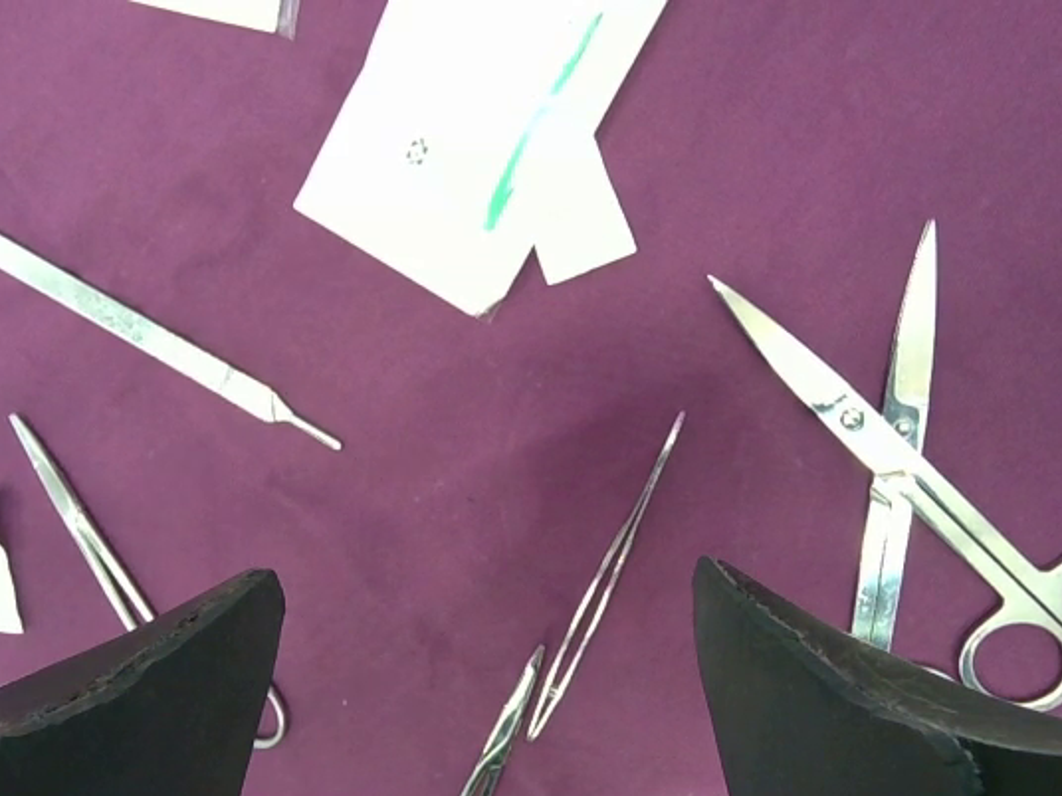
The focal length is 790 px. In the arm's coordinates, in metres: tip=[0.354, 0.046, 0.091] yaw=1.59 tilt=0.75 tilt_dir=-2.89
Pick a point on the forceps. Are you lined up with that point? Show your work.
Forceps: pixel (603, 575)
Going straight down, the gripper lands at: (540, 518)
Error right in the image ≈ 0.017 m
Error up in the image ≈ -0.014 m
Image right, in the arm's axes = (cos(yaw), sin(yaw)) = (cos(1.59), sin(1.59)) = (-0.019, 1.000)
Image up, in the arm's axes = (-sin(yaw), cos(yaw)) = (-1.000, -0.019)
Move = error right × image right + error up × image up = 0.017 × (-0.019, 1.000) + (-0.014) × (-1.000, -0.019) = (0.014, 0.017) m
New position = tip + move = (0.354, 0.046) + (0.014, 0.017) = (0.368, 0.063) m
Length of the move = √(0.014² + 0.017²) = 0.022 m
Lined up (within 0.02 m)? 0.022 ≥ 0.02, so no
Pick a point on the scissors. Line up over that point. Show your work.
Scissors: pixel (902, 466)
Going straight down, the gripper lands at: (540, 518)
Error right in the image ≈ 0.088 m
Error up in the image ≈ 0.015 m
Image right, in the arm's axes = (cos(yaw), sin(yaw)) = (cos(1.59), sin(1.59)) = (-0.019, 1.000)
Image up, in the arm's axes = (-sin(yaw), cos(yaw)) = (-1.000, -0.019)
Move = error right × image right + error up × image up = 0.088 × (-0.019, 1.000) + 0.015 × (-1.000, -0.019) = (-0.017, 0.088) m
New position = tip + move = (0.354, 0.046) + (-0.017, 0.088) = (0.337, 0.134) m
Length of the move = √((-0.017)² + 0.088²) = 0.090 m
Lined up already (within 0.02 m)? 0.090 ≥ 0.02, so no
